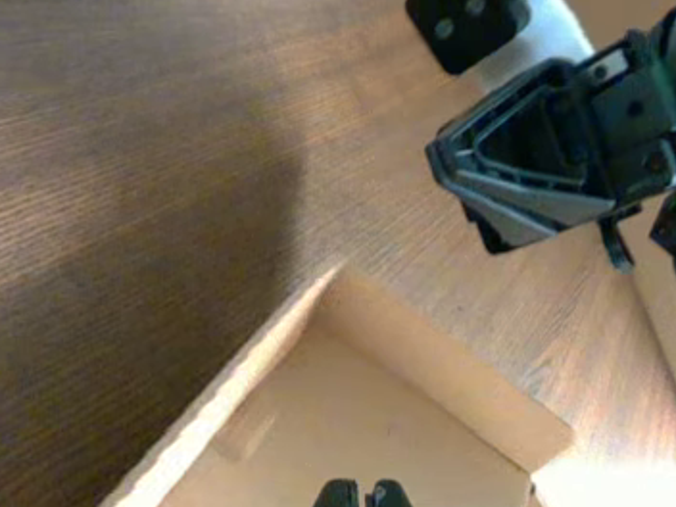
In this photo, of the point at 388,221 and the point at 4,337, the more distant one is the point at 388,221.
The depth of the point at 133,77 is 0.307 m.
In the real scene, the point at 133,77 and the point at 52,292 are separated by 0.117 m, point to point.
